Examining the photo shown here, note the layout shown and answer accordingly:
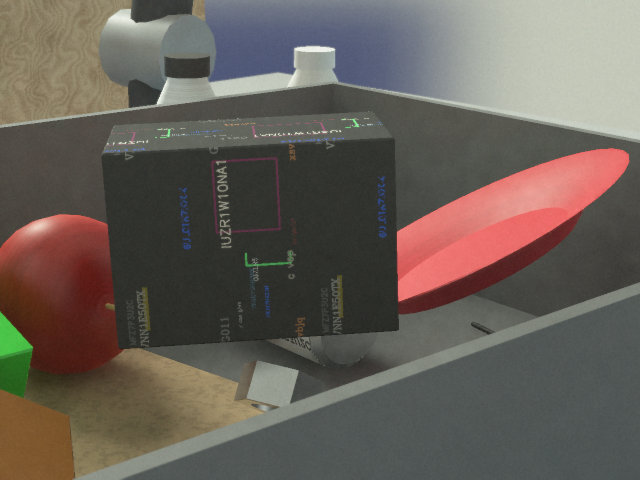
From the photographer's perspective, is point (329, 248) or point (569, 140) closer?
point (329, 248)

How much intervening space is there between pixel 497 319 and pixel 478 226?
10.9cm

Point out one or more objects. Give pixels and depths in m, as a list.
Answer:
- plate [498, 228]: 0.621 m

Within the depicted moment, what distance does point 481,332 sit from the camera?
0.711m

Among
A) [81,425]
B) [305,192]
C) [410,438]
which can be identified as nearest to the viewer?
[410,438]

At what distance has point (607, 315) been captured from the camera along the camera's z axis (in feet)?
1.345

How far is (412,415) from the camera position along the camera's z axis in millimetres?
353

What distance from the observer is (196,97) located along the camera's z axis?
79.7cm

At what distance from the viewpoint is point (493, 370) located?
1.228 ft

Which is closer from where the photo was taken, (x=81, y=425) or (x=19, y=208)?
(x=81, y=425)

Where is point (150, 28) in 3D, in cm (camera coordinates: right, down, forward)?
(-13.9, -17.3, 100.0)

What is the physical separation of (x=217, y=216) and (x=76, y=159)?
0.256 metres

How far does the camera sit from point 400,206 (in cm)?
81.0

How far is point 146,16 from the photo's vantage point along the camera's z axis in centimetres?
100.7

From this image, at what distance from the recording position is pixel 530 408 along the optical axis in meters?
0.392

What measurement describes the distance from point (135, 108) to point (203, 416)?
0.259 metres

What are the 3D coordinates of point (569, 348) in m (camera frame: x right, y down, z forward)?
(0.081, 0.035, 0.399)

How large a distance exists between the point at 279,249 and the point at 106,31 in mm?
590
